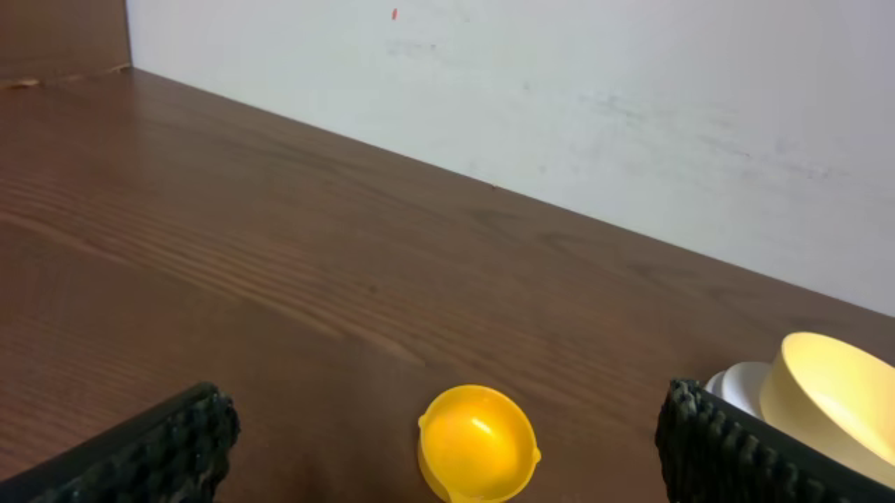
Q1. how far ahead along the gripper direction is the bright yellow scoop at 480,454
A1. 0.113 m

Q2. Vertically, in the tool's frame, how far is it from the tool tip's line to the bright yellow scoop at 480,454?
A2. 0.148 m down

Q3. Which way is the bright yellow scoop at 480,454 from the gripper, left or right?
A3. Right

